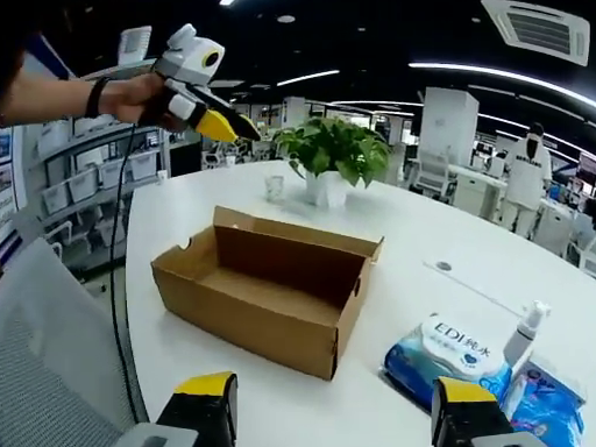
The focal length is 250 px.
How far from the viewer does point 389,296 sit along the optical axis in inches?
15.11

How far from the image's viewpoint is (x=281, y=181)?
88.3 cm

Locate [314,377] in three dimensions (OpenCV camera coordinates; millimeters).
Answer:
(15, 176, 242)

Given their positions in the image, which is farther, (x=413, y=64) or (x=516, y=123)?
(x=516, y=123)

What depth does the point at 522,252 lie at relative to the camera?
22.01 inches

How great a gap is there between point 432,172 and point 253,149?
4.19 m

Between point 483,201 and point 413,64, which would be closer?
point 483,201

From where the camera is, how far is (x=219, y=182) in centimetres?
124.0

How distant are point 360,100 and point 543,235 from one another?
5.21 meters

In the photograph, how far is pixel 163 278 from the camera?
1.018 ft

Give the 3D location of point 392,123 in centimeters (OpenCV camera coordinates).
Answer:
(228.0, -263.1, 559.2)

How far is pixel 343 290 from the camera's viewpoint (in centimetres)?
36.2

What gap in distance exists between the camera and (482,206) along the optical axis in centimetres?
250.3

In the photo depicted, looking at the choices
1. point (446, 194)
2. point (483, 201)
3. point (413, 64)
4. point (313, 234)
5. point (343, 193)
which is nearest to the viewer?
point (313, 234)

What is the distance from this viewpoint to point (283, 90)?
6094 mm

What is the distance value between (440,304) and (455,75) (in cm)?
548.7

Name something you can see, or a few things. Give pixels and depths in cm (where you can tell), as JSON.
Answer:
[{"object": "blue wipes pack", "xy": [453, 361], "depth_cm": 17.6}, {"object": "open shoe box", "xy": [262, 289], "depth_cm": 40.1}, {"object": "air-conditioning vent", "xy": [536, 26]}, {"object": "grey chair", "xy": [32, 373]}]

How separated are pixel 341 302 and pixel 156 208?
838 mm
